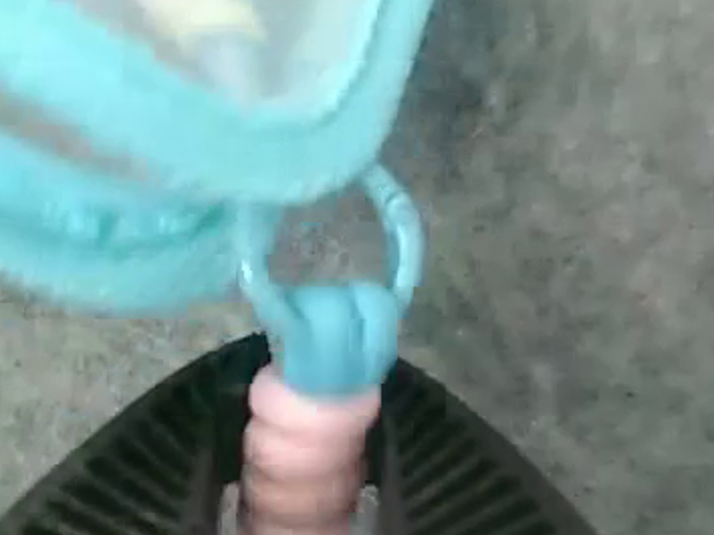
Is point 271,396 out past 6 centimetres from the camera? (Y/N)
Answer:
Y
Calculate the distance from point 331,433 to point 608,324.
Answer:
9.8 centimetres
Let me know the depth of point 549,212.
Answer:
19.3 centimetres
How far is point 608,324 from where the picture was taken?
Answer:
19.3 centimetres
Quick one: how much further out is point 523,287 than point 331,433?
Answer:
7.8 centimetres
From this vantage point, how far off is point 323,233?
Answer:
18.8 centimetres
